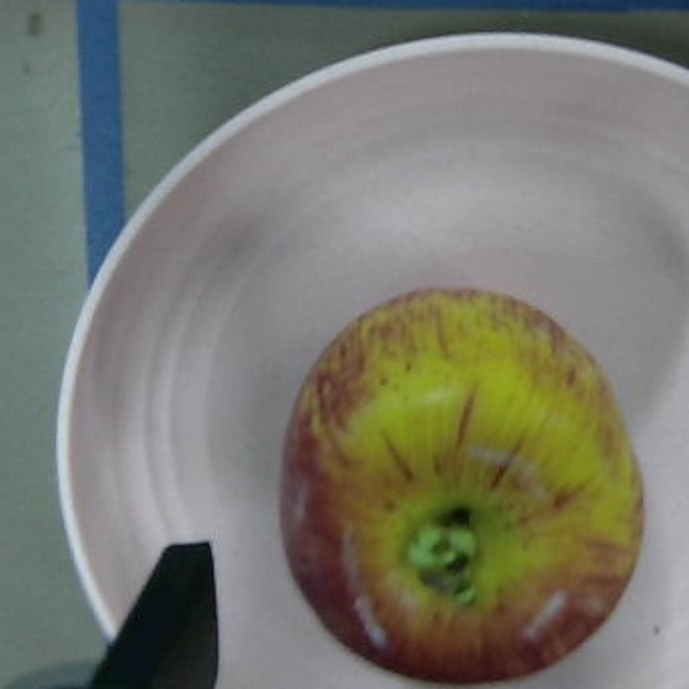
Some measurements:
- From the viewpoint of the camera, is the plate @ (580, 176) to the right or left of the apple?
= right
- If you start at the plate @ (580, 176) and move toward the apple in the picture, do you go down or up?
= down
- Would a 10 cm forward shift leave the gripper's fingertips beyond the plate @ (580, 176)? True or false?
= True.
